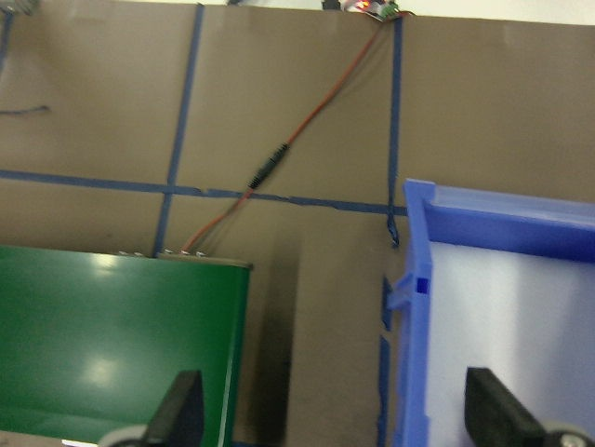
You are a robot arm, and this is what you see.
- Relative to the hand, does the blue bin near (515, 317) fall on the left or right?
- right
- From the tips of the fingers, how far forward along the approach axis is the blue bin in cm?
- approximately 21.8 cm
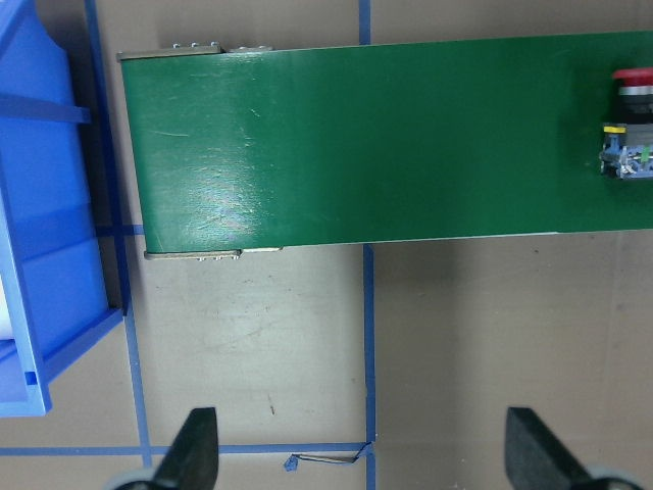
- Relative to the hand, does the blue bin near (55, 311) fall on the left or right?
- left
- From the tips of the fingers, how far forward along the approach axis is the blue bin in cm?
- approximately 21.5 cm
